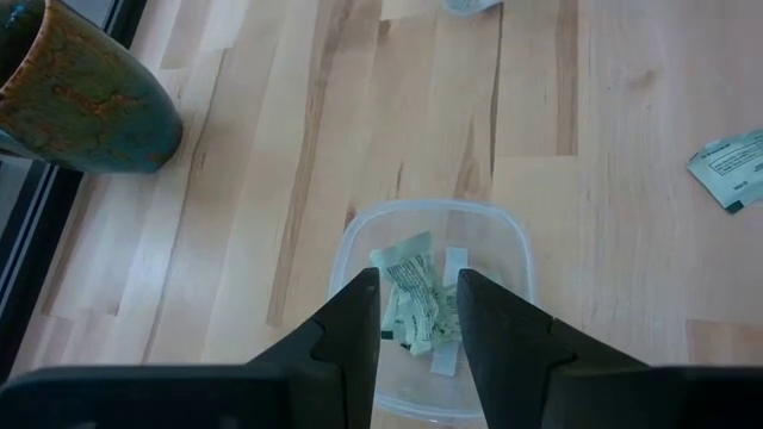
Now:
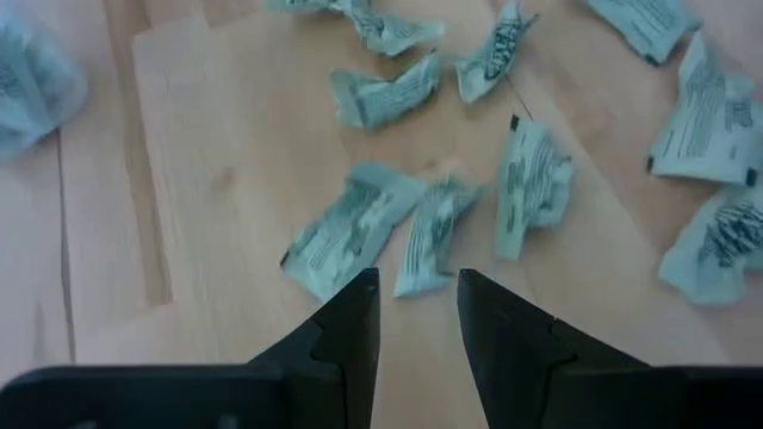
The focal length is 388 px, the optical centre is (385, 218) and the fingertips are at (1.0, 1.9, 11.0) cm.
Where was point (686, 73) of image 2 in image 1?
out of view
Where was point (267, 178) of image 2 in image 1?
[689, 88]
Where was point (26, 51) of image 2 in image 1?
out of view
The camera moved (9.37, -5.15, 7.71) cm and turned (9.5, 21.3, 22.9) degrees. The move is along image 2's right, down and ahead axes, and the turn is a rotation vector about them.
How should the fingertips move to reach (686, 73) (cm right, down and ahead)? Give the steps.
Match in image 1: out of view, so can't triangulate
Estimated depth ≈ 15.0 cm
Right of the camera ≈ 11.8 cm
Down from the camera ≈ -5.7 cm
From the fingertips = (right, down, depth) − fingertips = (11.8, -5.7, 15.0) − (1.0, 1.9, 11.0) = (10.8, -7.6, 4.0) cm
Would the fingertips close on that exact spot? no
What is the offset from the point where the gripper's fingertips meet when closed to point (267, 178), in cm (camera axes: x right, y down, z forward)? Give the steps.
Match in image 1: (689, 88)
Lens distortion: small
Without the rotation = (689, 88) rotated by (-9.5, -21.3, -22.9) degrees = (451, 110)
Parallax in x = 451 − 267 = 184 px
Pixels from centre = 451 − 385 = 66 px
Depth = (focal length × move right − pixels from centre × move ahead) ÷ parallax = (388 × 9.37 − 66 × 7.71) ÷ 184 = (3635.56 − 508.86) ÷ 184 = 3126.7 ÷ 184 = 17.0 cm
Right of the camera = (x − centre x) × depth ÷ focal length = (267 − 385) × 17.0 ÷ 388 = -5.2 cm
Down from the camera = (y − centre y) × depth ÷ focal length = (178 − 218) × 17.0 ÷ 388 = -1.8 cm
From the fingertips = (right, down, depth) − fingertips = (-5.2, -1.8, 17.0) − (1.0, 1.9, 11.0) = (-6.2, -3.7, 6.0) cm
Would the fingertips close on that exact spot? no
